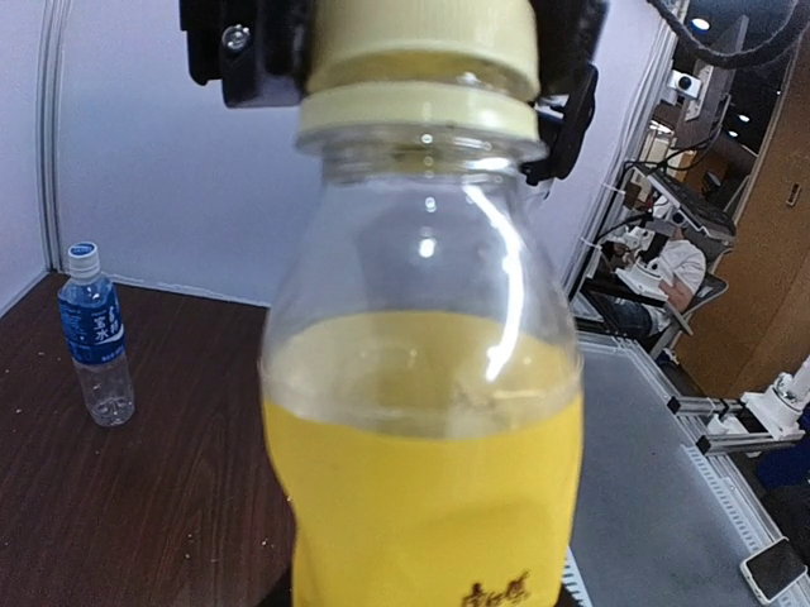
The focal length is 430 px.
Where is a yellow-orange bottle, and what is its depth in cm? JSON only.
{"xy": [420, 361], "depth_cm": 5.3}
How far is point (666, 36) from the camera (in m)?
0.549
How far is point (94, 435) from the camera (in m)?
0.373
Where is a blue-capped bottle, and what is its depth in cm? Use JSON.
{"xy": [89, 297], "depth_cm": 31.4}
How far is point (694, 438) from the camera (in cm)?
66.2
